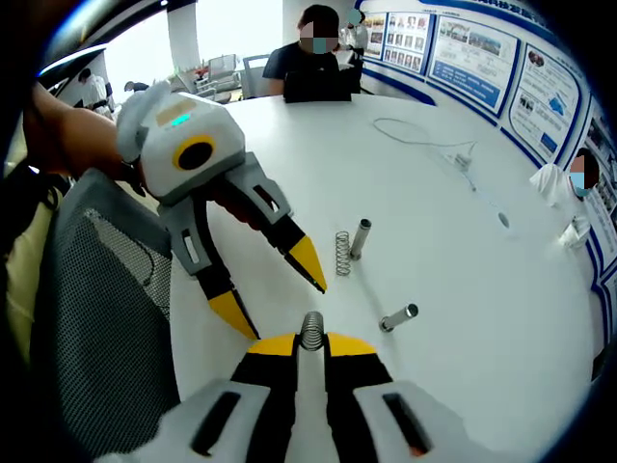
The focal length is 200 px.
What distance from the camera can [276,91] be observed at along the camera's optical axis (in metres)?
0.796

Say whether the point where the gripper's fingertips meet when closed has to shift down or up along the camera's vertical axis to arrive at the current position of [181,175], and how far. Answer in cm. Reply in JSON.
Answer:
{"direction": "up", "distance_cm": 10.2}

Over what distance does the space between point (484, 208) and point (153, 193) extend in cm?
49.9

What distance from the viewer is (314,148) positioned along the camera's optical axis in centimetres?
36.5

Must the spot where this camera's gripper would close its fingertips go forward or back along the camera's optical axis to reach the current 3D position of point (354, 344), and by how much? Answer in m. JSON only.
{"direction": "back", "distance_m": 0.041}

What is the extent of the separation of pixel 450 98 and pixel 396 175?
8.113ft

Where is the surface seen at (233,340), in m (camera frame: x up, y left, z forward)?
(-0.101, 0.076, 0.171)

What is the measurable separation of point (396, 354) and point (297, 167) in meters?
0.304

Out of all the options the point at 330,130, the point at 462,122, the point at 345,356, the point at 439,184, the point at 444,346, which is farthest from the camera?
the point at 462,122

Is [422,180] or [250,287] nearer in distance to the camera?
[250,287]

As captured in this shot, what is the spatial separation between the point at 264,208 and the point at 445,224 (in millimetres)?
272

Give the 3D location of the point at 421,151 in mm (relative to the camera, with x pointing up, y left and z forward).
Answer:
(202, -258, 395)

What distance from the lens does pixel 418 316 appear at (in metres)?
0.188

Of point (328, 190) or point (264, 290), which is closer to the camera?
point (264, 290)

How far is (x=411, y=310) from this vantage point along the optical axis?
0.452 feet

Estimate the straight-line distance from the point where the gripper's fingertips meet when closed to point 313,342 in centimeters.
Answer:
1.0

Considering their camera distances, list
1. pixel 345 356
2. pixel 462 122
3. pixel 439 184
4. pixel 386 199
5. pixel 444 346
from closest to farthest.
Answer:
pixel 345 356 → pixel 444 346 → pixel 386 199 → pixel 439 184 → pixel 462 122

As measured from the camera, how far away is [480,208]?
298 mm

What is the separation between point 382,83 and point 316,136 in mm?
3541

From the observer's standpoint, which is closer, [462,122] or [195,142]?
[195,142]

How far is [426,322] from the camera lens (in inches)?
7.25

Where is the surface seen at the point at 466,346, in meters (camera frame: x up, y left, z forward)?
(-0.128, -0.182, 0.162)

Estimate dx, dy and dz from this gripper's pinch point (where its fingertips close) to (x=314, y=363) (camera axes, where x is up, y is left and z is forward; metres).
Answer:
(-0.054, 0.001, 0.038)

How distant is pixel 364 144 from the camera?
0.387m

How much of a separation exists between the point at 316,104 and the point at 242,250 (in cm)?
53.4

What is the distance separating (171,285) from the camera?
196 millimetres

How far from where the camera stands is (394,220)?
0.265m
